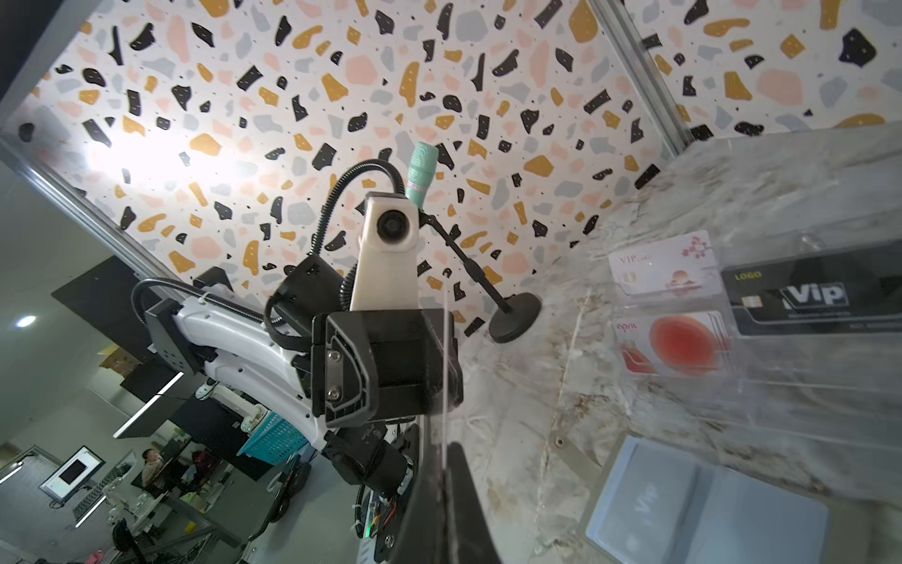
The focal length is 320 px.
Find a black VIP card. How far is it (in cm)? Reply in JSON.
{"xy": [812, 280], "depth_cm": 21.8}
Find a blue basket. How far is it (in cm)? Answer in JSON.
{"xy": [277, 439], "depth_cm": 88.8}
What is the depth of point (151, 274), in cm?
68.8
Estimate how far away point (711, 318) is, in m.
0.264
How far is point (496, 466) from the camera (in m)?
0.403
